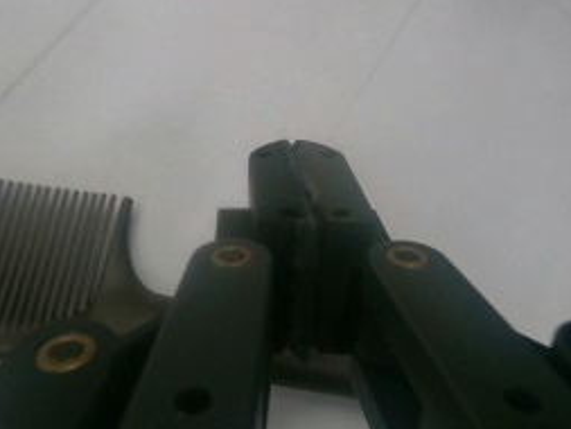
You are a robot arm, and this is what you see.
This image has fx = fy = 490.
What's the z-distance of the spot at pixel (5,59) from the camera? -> 5.9 inches.
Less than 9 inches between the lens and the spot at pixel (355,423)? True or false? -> True.
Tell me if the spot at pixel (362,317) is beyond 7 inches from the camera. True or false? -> False.
